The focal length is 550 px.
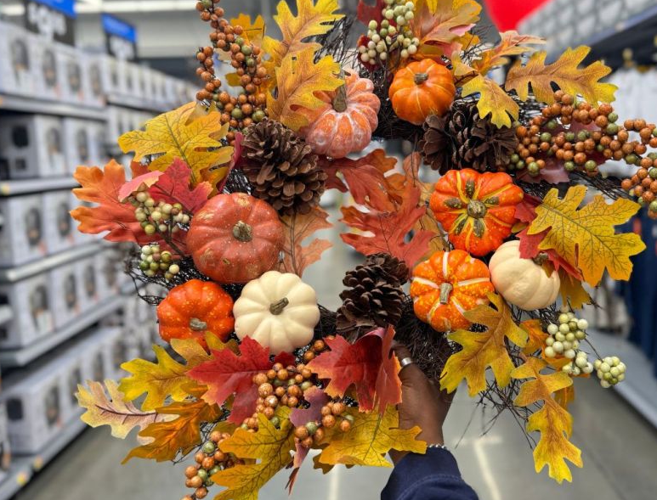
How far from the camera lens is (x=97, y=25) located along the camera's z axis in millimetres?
12313

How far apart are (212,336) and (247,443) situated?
0.43ft

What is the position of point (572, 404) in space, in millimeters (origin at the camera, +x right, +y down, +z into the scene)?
(1283, 813, 2886)

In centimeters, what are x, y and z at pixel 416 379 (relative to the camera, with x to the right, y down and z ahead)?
(11, 16, 70)

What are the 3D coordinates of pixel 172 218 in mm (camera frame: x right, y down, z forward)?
(-187, -38, 673)

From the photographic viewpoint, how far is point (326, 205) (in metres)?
11.1

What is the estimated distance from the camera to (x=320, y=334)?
76cm

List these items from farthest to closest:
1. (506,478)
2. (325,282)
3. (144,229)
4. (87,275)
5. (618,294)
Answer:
(325,282) → (618,294) → (87,275) → (506,478) → (144,229)

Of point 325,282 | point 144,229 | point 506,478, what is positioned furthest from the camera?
point 325,282

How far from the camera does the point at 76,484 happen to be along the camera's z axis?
2450 millimetres

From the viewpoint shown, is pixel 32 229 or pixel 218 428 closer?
pixel 218 428

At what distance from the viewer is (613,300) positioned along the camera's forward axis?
11.7 ft

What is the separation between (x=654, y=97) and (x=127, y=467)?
10.5 ft

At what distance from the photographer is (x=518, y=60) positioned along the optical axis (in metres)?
0.72

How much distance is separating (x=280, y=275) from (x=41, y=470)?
2.41 metres

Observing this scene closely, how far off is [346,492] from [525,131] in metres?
2.01

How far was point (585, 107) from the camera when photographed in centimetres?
65

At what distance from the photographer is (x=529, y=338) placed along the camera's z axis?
2.20 feet

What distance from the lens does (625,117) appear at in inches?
122

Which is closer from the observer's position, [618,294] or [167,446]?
[167,446]

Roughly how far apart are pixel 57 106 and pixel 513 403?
2567 mm

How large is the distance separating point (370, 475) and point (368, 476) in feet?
0.04
